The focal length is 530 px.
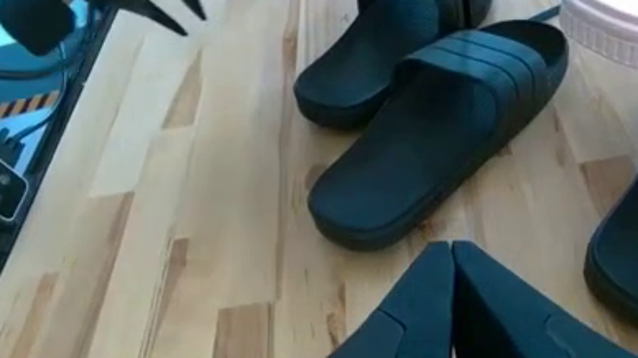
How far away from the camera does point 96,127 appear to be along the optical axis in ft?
1.76

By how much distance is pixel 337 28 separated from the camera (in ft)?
1.76

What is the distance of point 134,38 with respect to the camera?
2.039 feet

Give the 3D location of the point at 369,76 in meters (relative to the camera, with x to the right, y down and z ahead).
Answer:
(0.043, -0.084, 0.437)

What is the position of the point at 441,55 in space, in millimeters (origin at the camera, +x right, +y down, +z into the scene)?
(92, -92, 388)

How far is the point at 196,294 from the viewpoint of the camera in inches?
15.10

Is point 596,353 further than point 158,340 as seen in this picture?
No

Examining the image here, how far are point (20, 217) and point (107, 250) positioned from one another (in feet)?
0.31

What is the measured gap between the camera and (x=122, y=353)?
1.221 ft

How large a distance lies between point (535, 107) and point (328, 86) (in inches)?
6.49

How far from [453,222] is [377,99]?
0.12m

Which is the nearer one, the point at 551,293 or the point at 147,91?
the point at 551,293

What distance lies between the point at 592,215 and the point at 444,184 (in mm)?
101

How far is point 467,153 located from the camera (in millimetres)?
364

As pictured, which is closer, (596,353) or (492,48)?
(596,353)

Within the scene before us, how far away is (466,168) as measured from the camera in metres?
0.36

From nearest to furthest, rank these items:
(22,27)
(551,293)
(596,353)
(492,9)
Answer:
(596,353), (551,293), (22,27), (492,9)

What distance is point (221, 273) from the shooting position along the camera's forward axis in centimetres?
39.0

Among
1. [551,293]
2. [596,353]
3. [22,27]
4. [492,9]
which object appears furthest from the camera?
[492,9]

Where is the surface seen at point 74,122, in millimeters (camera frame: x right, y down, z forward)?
(-226, -54, 547)

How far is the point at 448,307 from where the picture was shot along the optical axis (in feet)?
0.24

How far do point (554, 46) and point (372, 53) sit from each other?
0.15 metres
